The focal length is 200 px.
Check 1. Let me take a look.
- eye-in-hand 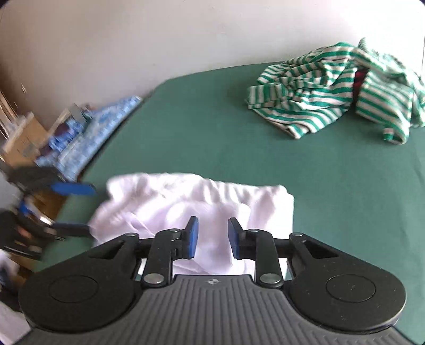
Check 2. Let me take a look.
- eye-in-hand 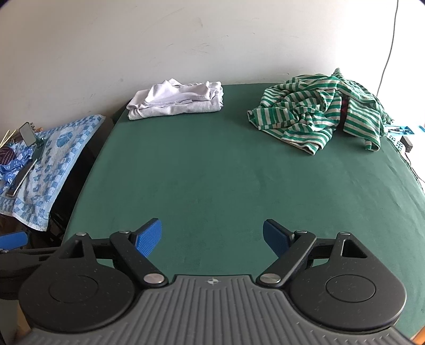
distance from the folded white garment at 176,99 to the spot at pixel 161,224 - 372 mm.
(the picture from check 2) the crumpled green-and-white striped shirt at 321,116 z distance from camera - 418 mm.
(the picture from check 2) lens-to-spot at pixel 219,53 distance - 565 mm.
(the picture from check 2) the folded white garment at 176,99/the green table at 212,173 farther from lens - The folded white garment.
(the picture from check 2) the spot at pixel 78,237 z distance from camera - 78 mm.
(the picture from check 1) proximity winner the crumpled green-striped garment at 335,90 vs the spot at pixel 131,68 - The crumpled green-striped garment at 335,90.
